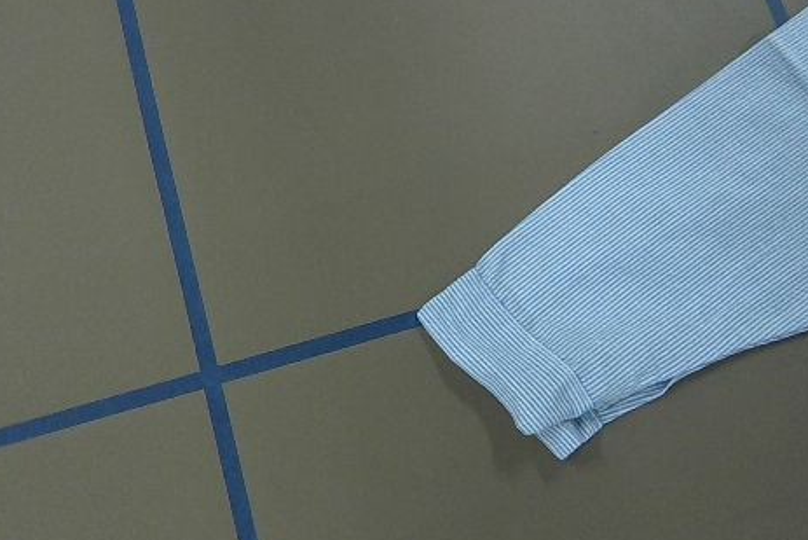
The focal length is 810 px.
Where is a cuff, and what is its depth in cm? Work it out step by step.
Pixel: (466, 318)
Endpoints: (443, 293), (583, 439)
Apparent size = √((583 - 443)² + (439 - 293)²) = 202 px
Real size ≈ 11.3 cm
Depth = focal length · real size / apparent size = 810 · 11.3 / 202 = 45.3 cm
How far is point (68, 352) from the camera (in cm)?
45.4
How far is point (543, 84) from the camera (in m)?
0.505
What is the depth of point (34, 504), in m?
0.435
